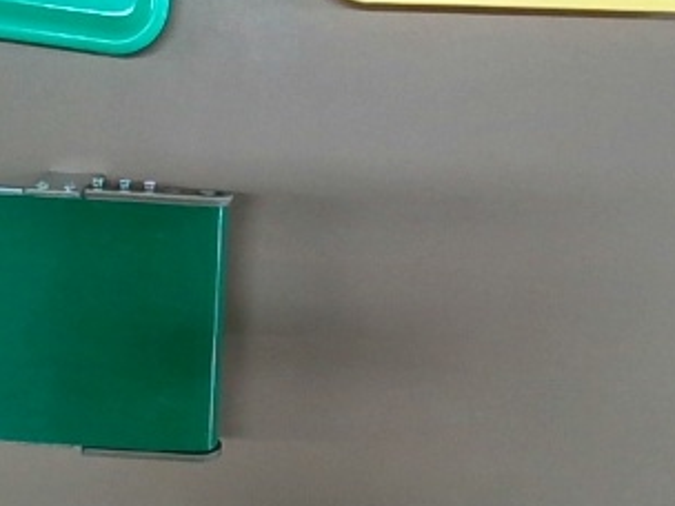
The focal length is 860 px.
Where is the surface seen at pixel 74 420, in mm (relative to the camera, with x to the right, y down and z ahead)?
(-155, 98, 496)

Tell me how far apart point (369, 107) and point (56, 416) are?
264mm

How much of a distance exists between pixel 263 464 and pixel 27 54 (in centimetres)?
30.9

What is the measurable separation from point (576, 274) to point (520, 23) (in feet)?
0.539

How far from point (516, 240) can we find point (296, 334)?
15.4 cm

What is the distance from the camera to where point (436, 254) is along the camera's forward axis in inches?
21.98

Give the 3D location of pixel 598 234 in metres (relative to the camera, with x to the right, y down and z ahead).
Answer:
(0.166, -0.012, 0.561)

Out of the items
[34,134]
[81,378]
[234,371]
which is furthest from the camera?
[234,371]

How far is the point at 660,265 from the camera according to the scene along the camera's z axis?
56.9 cm

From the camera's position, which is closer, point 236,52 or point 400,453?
point 236,52

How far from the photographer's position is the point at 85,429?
0.498 metres

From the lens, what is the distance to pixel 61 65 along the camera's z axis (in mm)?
515

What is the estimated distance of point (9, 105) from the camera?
0.519 metres

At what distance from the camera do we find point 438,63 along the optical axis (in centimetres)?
52.8

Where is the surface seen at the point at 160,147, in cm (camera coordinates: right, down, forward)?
(-11.1, -6.6, 53.1)

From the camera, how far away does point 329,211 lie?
547 mm

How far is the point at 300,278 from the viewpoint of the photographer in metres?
0.557

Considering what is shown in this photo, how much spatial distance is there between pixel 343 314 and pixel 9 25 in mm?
270

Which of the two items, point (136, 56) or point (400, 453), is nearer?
point (136, 56)

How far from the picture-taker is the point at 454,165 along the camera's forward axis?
54.4cm

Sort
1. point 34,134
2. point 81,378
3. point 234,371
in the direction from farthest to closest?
1. point 234,371
2. point 34,134
3. point 81,378

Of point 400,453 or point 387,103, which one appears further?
point 400,453

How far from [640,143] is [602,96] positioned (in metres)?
0.039
